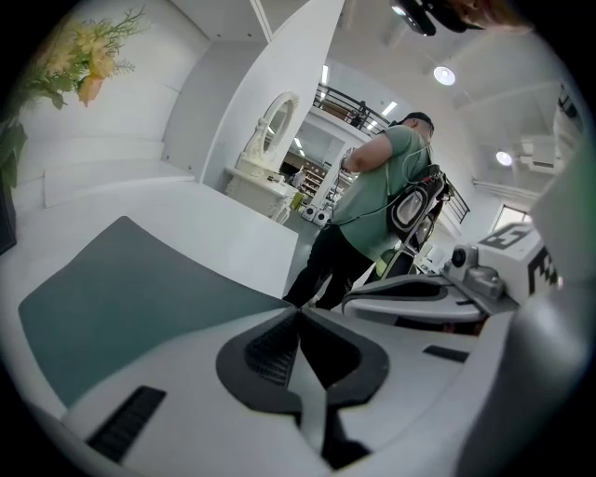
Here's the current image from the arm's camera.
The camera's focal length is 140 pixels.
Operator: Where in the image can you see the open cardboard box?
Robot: not in the image
Operator: Depth to pixel (324, 114), please. A rough figure will do. Say it as you would aloud.
Robot: two hundred ninety-four centimetres
Operator: Give the pixel coordinates of the green shirt.
Robot: (372, 205)
Operator: How much is the distance from pixel (184, 249) to pixel (219, 177)? A rough figure will do. Say it as you would aloud.
Robot: eighty-eight centimetres
